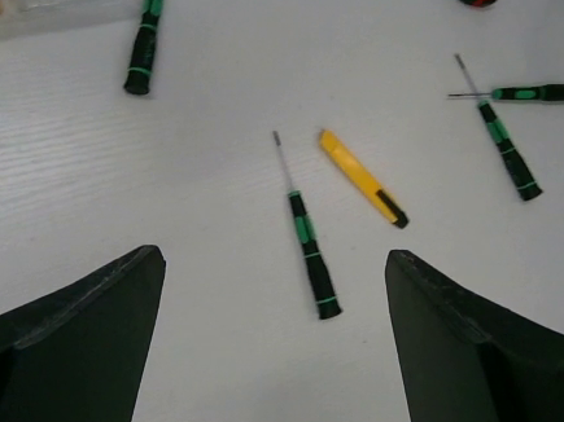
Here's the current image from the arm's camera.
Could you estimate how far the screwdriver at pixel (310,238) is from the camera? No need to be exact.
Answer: 15 in
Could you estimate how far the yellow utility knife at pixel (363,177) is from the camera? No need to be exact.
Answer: 16 in
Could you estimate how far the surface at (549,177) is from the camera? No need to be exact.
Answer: 18 in
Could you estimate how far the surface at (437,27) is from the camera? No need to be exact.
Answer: 17 in
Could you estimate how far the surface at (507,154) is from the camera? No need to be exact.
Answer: 17 in
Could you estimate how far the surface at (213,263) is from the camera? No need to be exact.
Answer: 14 in
